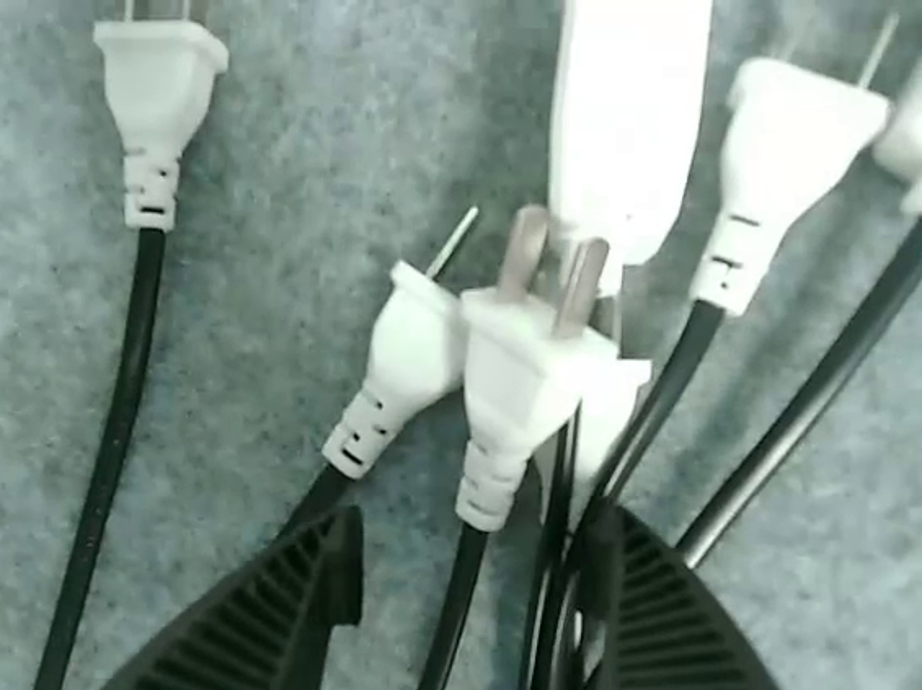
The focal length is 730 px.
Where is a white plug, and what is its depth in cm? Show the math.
Pixel: (800, 126)
Opposite edges: (733, 116), (830, 190)
Apparent span = √((830 − 733)² + (190 − 116)²) = 122 px
Actual span ≈ 1.9 cm
Distance from the camera = focal length × actual span ÷ apparent span = 730 × 1.9 ÷ 122 = 11.4 cm
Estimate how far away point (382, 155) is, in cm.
14.4
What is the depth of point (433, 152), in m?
0.14
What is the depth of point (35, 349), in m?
0.16
